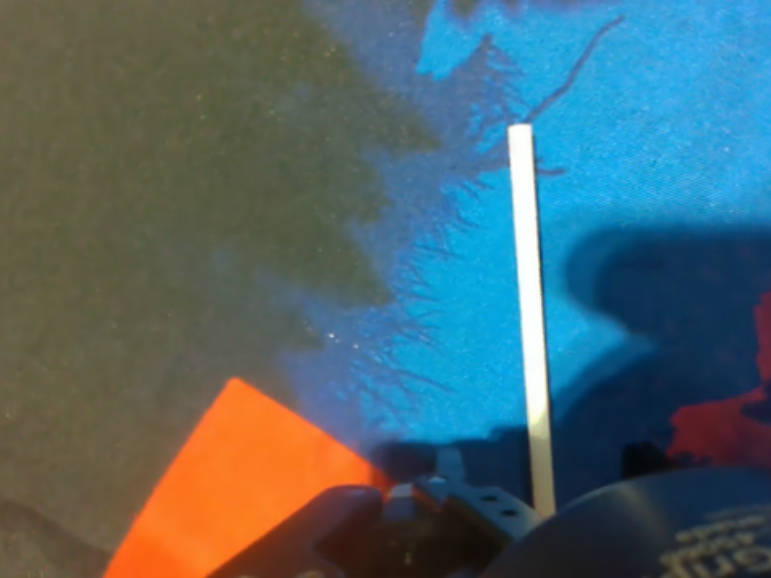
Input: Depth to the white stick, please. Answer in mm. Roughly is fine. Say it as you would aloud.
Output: two hundred eight millimetres
